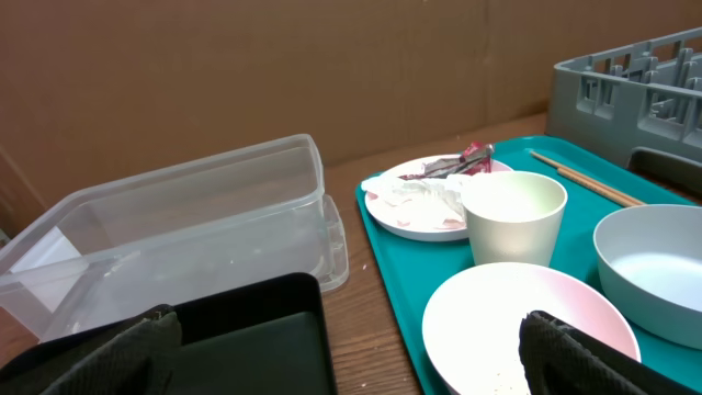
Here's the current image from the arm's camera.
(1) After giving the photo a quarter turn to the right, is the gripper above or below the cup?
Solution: above
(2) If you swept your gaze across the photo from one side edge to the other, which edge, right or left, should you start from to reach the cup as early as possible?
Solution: right
